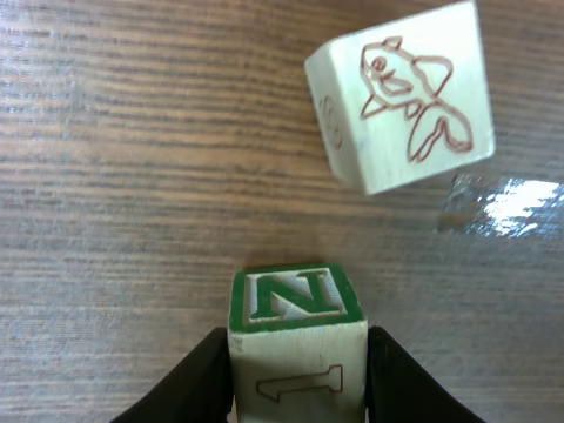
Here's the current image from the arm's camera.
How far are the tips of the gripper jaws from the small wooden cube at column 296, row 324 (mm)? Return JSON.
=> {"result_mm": 16}
